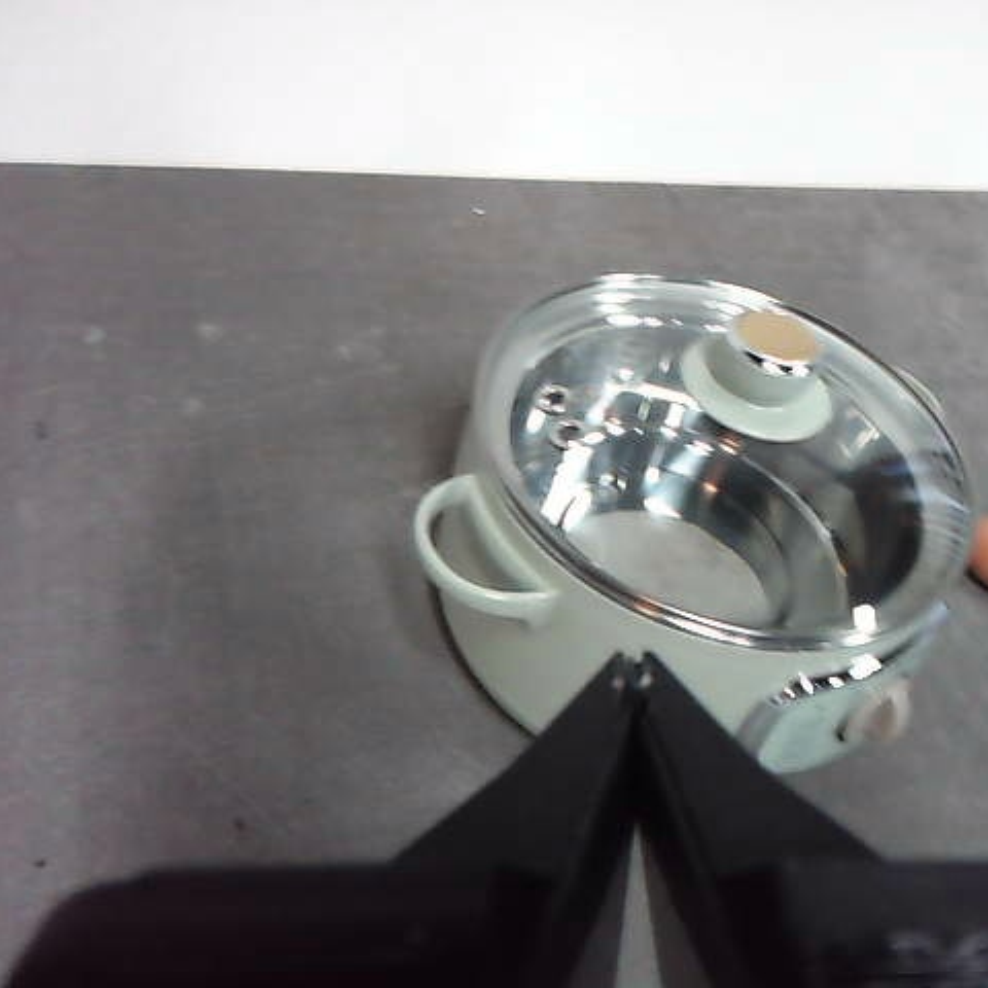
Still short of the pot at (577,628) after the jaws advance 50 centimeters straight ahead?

No

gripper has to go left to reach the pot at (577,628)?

Yes

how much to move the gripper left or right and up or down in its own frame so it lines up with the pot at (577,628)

Left: 2.2 centimeters, down: 10.5 centimeters

